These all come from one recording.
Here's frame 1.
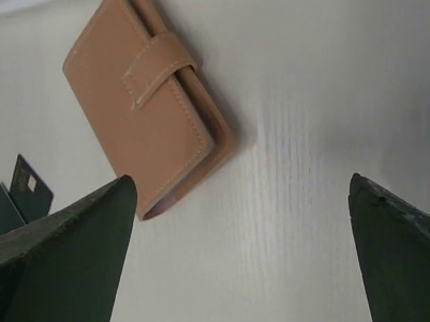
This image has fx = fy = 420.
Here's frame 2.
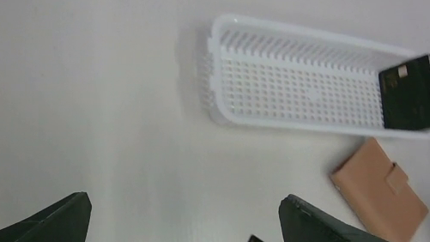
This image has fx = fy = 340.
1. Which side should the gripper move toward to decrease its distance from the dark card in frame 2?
Right.
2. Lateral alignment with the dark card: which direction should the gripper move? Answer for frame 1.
Left.
